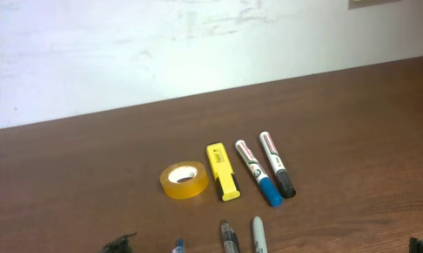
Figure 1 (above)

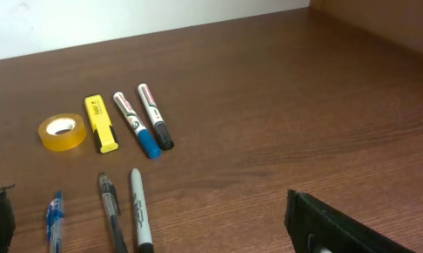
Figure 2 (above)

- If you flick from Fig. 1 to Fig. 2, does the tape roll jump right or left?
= left
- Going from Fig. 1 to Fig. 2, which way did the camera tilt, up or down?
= down
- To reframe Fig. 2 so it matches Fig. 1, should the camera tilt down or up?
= up
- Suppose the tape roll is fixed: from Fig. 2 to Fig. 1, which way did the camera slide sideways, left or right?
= left
